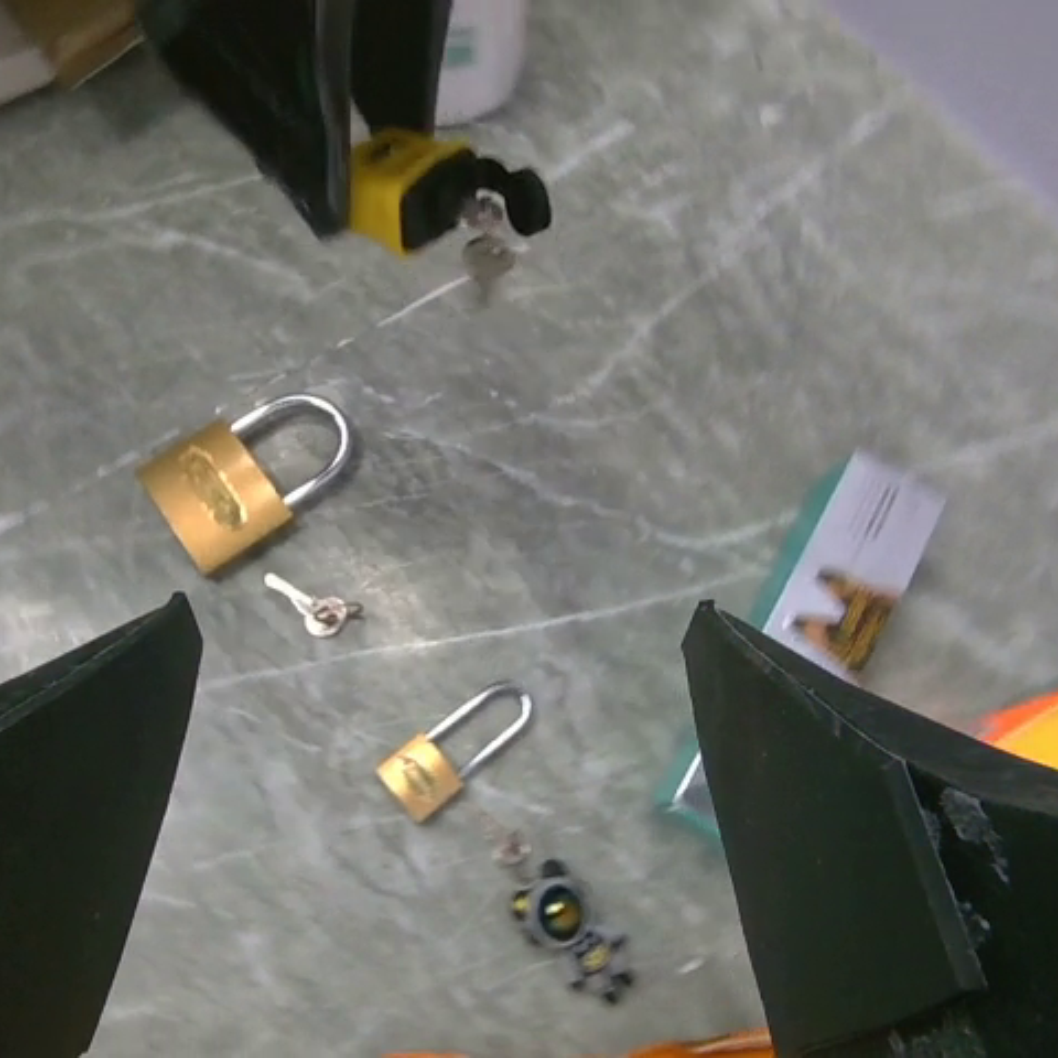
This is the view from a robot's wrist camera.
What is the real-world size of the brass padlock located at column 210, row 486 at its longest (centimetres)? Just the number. 10.1
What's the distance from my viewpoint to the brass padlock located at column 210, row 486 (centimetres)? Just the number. 41.4
